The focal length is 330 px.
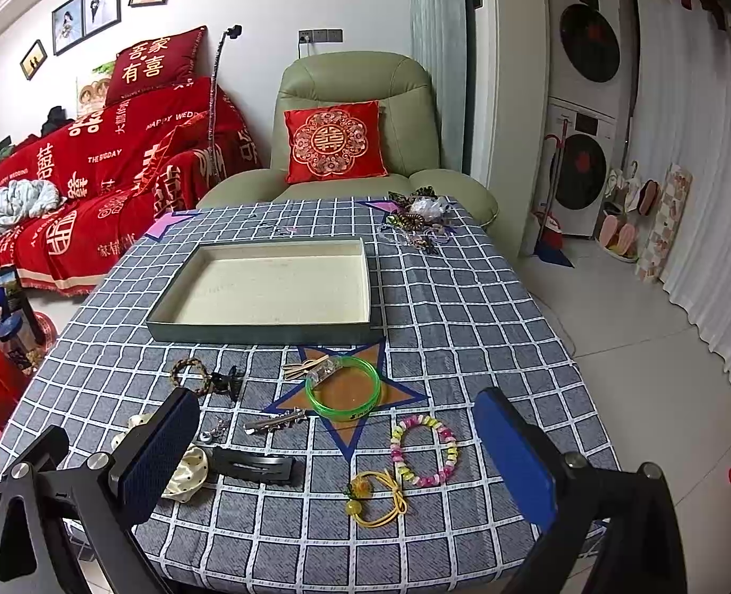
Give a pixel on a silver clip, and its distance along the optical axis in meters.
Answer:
[276,422], 0.292 meters

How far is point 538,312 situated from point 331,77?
141.6 centimetres

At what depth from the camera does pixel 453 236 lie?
0.624 meters

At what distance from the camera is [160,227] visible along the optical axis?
673 millimetres

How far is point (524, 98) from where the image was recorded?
3.633ft

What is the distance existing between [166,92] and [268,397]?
191.0 centimetres

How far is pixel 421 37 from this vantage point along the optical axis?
4.362 ft

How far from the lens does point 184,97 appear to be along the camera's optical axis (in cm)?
136.2

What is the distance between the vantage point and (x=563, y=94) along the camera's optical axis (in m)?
1.292

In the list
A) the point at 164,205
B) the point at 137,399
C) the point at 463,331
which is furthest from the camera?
the point at 164,205

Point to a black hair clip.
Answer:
(253, 465)

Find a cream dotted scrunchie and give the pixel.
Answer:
(187, 469)

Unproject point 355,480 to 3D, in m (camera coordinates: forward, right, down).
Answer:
(0.247, -0.006, 0.156)

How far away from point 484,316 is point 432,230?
10.28 inches

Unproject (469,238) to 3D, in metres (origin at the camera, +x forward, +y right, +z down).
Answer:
(0.617, 0.207, -0.114)

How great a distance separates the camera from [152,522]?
19.2 centimetres

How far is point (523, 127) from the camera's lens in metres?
1.193

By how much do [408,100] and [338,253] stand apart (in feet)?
3.850

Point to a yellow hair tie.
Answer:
(375, 498)

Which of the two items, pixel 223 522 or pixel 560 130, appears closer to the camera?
pixel 223 522

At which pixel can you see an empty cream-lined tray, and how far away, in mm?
(259, 333), 366 mm

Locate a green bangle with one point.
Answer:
[342, 387]

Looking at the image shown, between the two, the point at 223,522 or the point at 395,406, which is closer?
the point at 223,522
